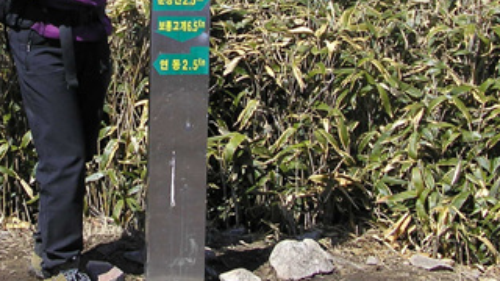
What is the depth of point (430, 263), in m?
3.858
